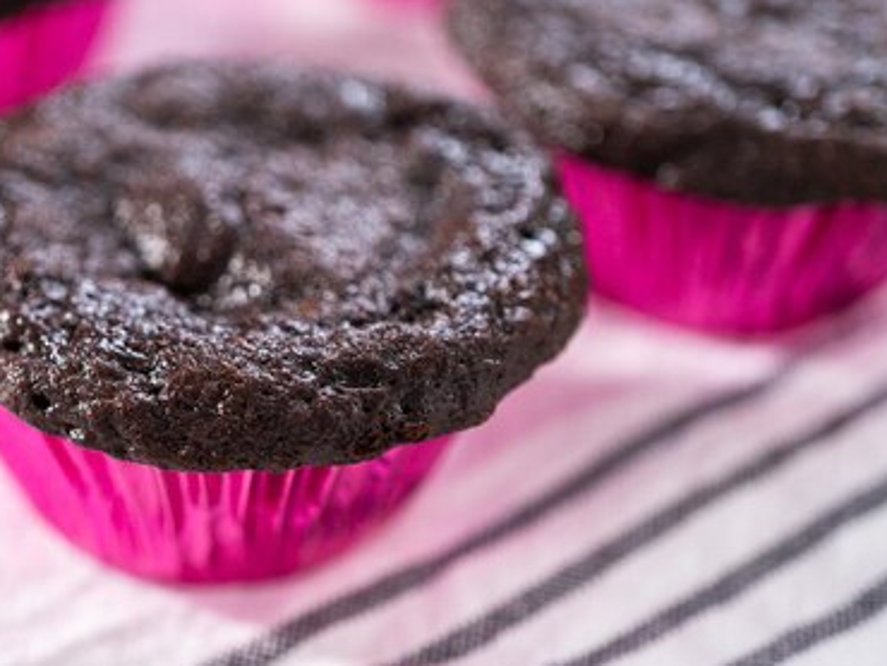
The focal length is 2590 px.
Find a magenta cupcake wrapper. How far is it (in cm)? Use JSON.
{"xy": [202, 504], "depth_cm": 28.2}
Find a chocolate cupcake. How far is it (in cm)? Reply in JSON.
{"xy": [238, 305], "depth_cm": 28.4}
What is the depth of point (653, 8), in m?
0.33
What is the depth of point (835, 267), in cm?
32.4
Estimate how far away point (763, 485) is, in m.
0.31
